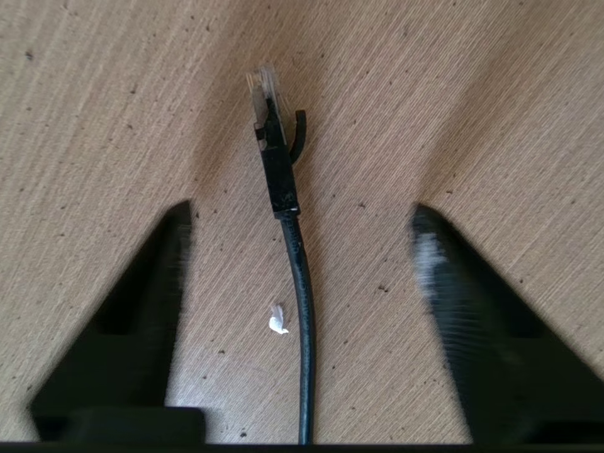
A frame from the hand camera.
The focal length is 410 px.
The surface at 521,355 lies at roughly 7.5 cm from the camera.
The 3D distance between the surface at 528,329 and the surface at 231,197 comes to 8.7 cm.
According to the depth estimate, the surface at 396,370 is 15.0 cm from the camera.
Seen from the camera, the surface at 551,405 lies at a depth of 6.7 cm.
